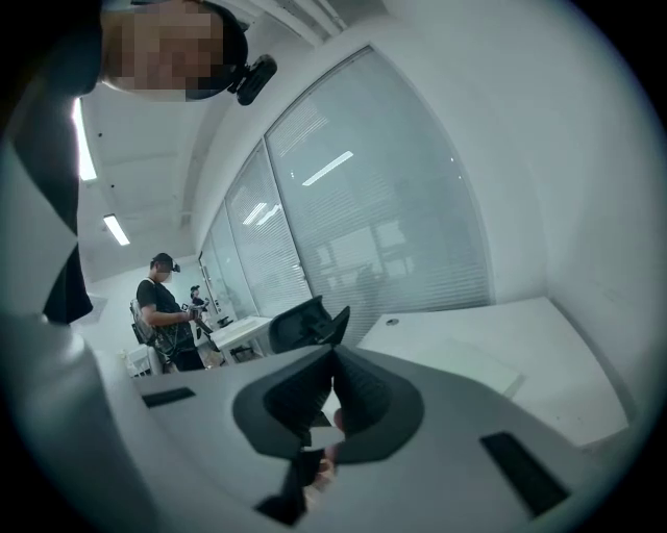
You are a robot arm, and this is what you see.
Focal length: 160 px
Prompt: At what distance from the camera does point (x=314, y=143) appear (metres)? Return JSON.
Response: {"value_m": 0.827}

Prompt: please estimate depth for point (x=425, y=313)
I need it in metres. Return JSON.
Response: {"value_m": 0.692}

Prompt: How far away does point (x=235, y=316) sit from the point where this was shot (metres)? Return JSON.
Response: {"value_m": 2.436}

